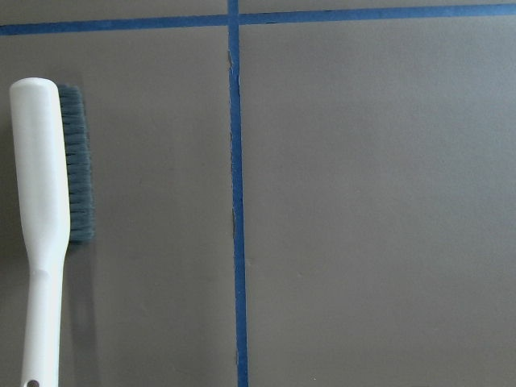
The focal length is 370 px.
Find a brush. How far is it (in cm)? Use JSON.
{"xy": [47, 113], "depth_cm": 30.2}
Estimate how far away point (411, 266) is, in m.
0.353
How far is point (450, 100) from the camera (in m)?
0.348
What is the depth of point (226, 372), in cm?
36.0
